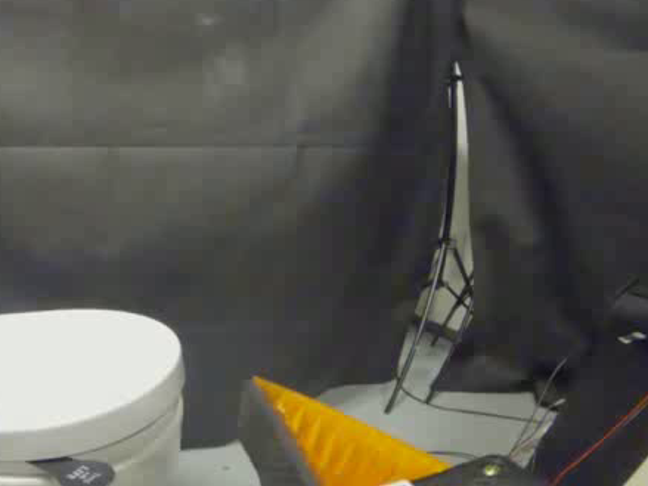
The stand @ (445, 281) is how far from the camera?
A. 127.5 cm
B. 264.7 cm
A. 127.5 cm
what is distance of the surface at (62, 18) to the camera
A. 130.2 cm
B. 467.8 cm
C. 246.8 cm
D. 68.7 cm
D. 68.7 cm
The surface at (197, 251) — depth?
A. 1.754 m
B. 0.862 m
B. 0.862 m
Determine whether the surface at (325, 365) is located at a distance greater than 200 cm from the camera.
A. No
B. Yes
A. No
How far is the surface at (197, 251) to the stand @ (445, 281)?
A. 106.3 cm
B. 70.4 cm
B. 70.4 cm
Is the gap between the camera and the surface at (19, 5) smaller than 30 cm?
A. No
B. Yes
A. No
